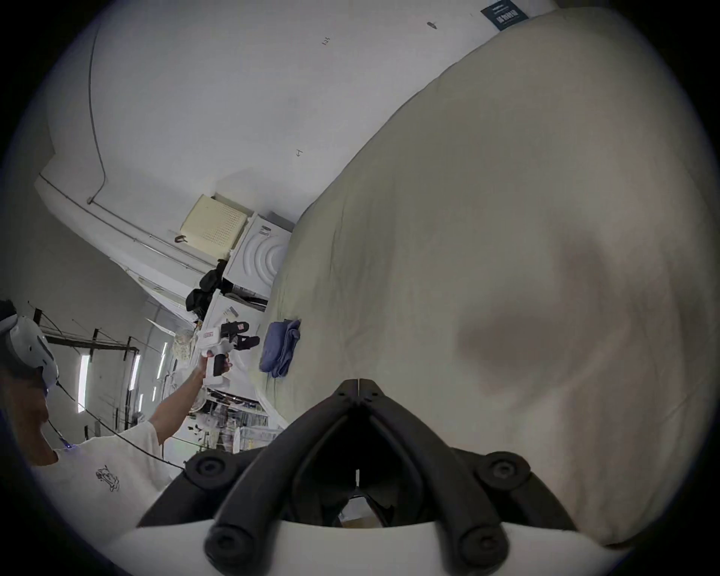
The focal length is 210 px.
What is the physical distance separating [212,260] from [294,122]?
1.637 metres

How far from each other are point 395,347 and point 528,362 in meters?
0.144

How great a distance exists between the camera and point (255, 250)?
4.387ft

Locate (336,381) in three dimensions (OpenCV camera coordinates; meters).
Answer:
(-0.035, 0.142, 0.302)

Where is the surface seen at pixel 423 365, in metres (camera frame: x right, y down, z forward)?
(0.061, 0.075, 0.194)

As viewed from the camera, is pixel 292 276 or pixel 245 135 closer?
pixel 292 276

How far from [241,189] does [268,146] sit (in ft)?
1.604

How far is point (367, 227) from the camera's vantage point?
416 mm

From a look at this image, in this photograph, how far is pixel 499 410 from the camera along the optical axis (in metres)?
0.118

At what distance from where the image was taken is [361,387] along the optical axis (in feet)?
0.317

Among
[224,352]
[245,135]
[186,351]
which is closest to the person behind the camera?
[224,352]

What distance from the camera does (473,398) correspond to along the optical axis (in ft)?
0.456

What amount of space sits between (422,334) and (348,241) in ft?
1.024

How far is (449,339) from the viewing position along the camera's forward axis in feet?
0.597

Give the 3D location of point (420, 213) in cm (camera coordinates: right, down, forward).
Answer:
(8.7, -10.8, 28.6)

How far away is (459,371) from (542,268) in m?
0.110

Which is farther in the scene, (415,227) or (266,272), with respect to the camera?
(266,272)

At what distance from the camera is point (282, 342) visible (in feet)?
1.705

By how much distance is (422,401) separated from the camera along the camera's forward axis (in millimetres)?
176

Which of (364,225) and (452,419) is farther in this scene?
(364,225)

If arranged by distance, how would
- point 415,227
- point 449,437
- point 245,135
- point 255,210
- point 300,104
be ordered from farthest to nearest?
point 255,210, point 245,135, point 300,104, point 415,227, point 449,437

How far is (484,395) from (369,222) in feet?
1.196

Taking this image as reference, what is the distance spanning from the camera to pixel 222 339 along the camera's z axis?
57.1cm
